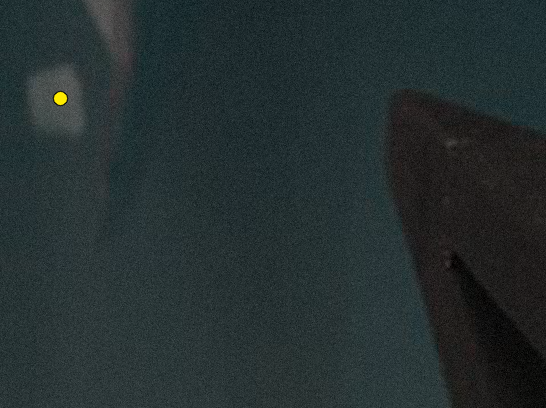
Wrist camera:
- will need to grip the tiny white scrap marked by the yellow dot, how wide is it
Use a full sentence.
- To grasp the tiny white scrap marked by the yellow dot, the gripper must open about 14 mm.
